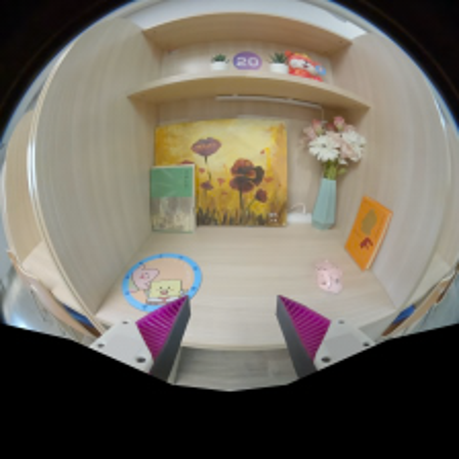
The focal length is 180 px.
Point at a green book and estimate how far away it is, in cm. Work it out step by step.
Position in the image: (173, 197)
Endpoints: (171, 167), (173, 231)
Size in pixels = sqrt((173 - 171)^2 + (231 - 167)^2) = 64 px
Real size: about 22.9 cm
Distance = focal length * real size / size in pixels = 180 * 22.9 / 64 = 64.4 cm
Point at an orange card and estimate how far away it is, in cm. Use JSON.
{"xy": [367, 230], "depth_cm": 40.1}
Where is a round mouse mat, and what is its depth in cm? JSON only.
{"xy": [162, 279], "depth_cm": 42.0}
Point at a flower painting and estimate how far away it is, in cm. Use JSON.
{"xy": [222, 175], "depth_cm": 61.6}
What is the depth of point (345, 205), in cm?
57.9
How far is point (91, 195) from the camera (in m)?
0.307
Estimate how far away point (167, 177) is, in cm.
58.9
